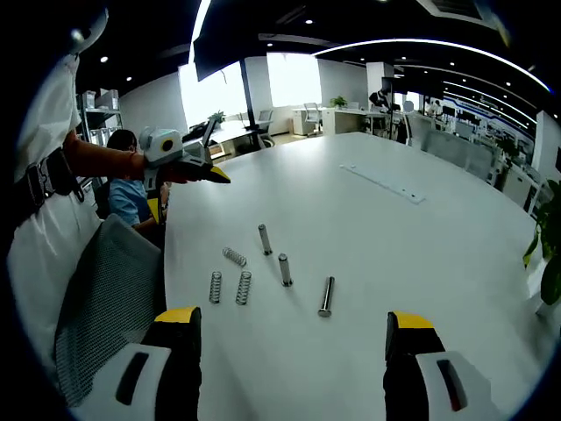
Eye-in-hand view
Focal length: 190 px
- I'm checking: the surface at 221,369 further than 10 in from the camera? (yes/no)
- no
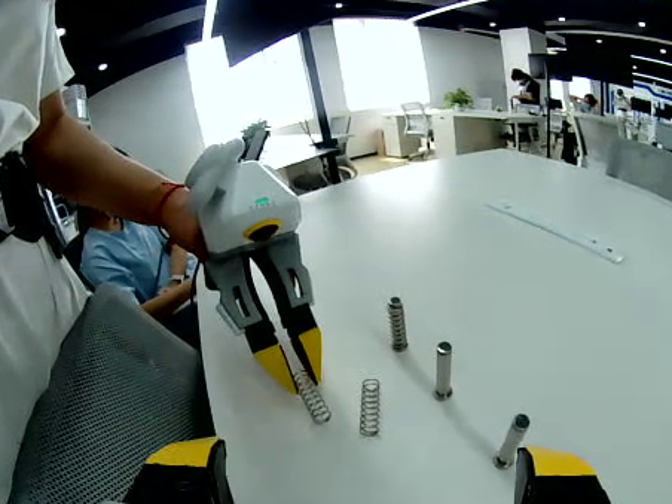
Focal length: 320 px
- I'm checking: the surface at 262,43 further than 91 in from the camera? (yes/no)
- no
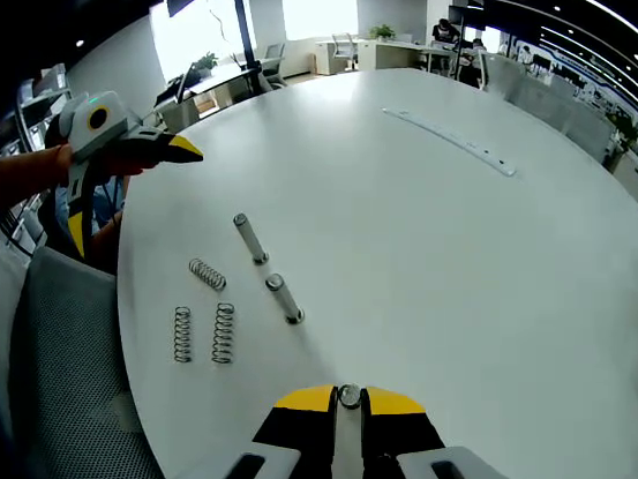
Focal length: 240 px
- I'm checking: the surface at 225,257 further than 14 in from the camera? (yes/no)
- no
